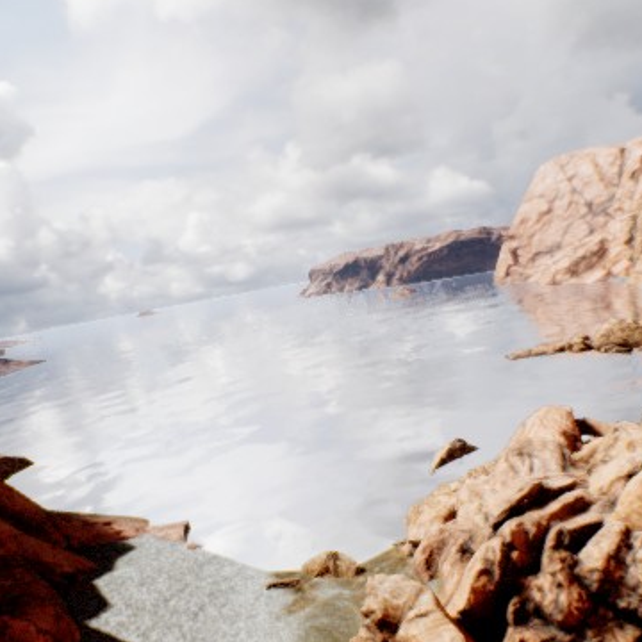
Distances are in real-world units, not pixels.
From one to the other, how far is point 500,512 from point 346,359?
191 ft

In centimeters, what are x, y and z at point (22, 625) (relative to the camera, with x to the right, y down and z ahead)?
(-892, 909, 1548)

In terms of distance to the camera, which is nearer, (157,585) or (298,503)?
(157,585)

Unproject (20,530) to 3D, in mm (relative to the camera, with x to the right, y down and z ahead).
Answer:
(-12647, 8837, 22276)

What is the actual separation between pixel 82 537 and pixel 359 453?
17971mm

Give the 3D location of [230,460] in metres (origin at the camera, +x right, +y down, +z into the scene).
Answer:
(-6.52, 10.20, 39.77)

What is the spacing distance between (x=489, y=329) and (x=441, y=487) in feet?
186

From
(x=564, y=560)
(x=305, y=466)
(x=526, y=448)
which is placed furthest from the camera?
(x=305, y=466)

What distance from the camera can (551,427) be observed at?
1985cm

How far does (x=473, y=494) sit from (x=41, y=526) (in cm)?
1964

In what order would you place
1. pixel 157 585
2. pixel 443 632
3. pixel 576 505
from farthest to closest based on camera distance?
1. pixel 157 585
2. pixel 576 505
3. pixel 443 632

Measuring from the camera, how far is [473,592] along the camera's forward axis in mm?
15192

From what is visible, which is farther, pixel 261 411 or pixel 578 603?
pixel 261 411

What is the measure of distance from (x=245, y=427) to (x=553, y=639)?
120 ft

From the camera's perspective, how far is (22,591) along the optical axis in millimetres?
16851

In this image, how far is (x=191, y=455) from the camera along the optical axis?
42.6 meters

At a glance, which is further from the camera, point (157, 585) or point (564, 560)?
point (157, 585)

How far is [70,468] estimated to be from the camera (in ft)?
146

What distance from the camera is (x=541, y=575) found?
15117mm

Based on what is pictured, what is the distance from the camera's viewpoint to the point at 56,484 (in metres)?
40.8

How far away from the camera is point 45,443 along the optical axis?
180 feet

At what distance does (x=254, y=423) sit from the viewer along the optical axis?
49246 mm

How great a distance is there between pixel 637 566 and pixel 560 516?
2.24 m
